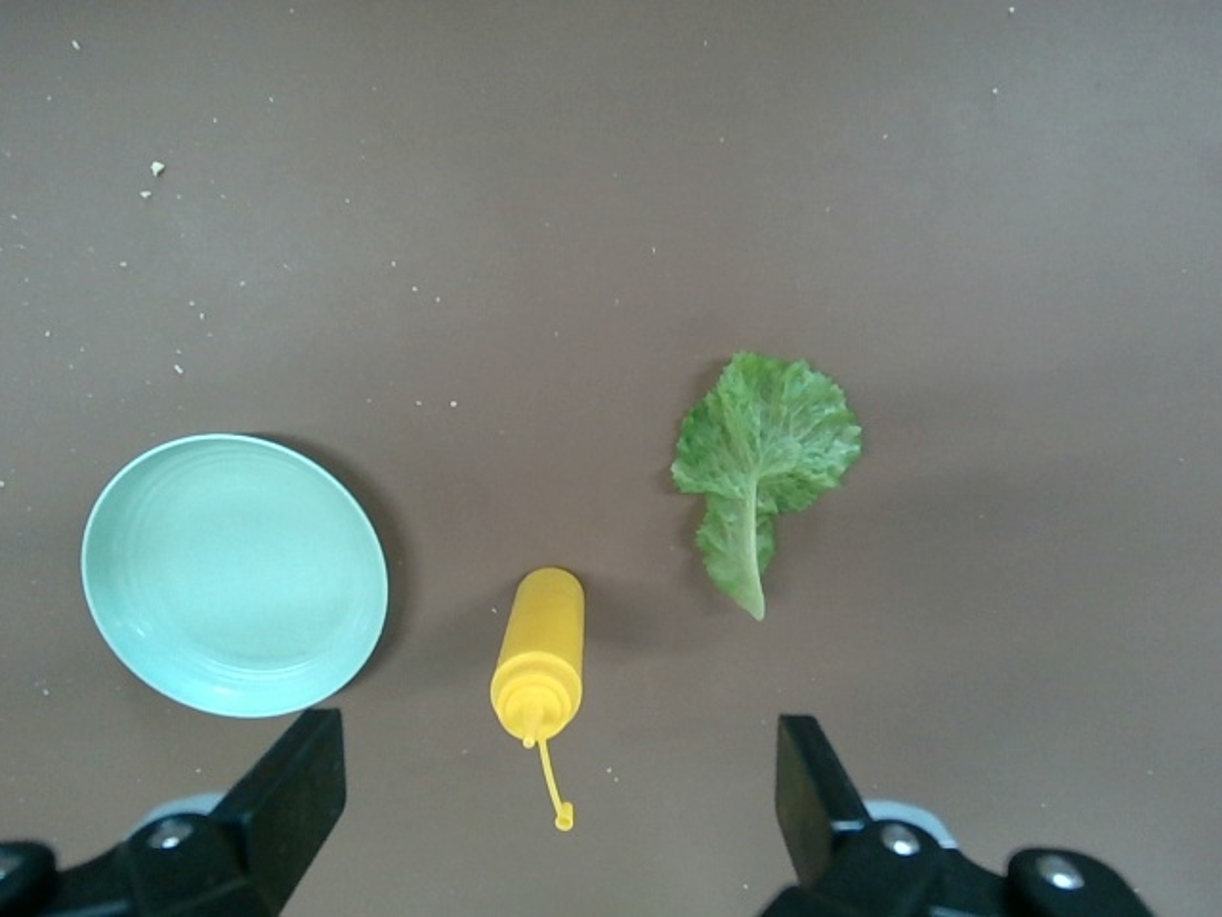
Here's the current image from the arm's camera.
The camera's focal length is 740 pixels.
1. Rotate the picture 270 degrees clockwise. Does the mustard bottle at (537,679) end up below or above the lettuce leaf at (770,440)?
Below.
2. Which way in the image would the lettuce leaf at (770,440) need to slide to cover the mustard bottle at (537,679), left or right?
Left.
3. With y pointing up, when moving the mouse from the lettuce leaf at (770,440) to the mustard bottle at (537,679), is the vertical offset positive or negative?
Negative.
